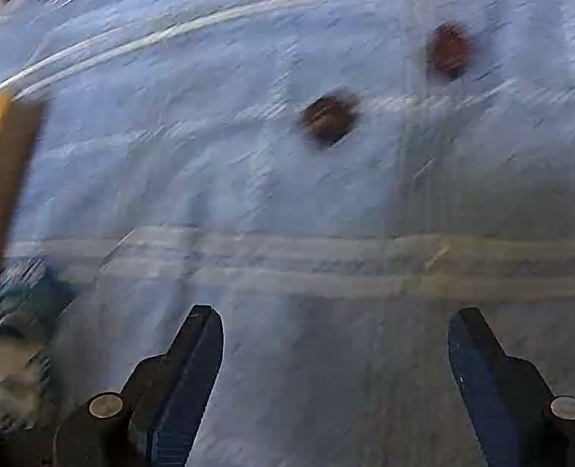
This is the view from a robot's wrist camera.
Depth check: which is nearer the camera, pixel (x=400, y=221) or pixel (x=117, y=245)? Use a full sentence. Comparing pixel (x=400, y=221) with pixel (x=117, y=245), the nearer to the camera is pixel (x=400, y=221).
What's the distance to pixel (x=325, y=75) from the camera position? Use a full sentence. The camera is separated from pixel (x=325, y=75) by 219 mm.
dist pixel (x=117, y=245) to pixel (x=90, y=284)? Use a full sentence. A straight line from pixel (x=117, y=245) to pixel (x=90, y=284) would be 25 mm long.
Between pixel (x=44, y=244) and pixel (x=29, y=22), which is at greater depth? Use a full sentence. Between pixel (x=44, y=244) and pixel (x=29, y=22), the more distant from the lens is pixel (x=29, y=22).
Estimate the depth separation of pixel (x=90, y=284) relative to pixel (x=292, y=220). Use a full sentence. Taking pixel (x=292, y=220) as the reference, pixel (x=90, y=284) is farther away by 30 mm.
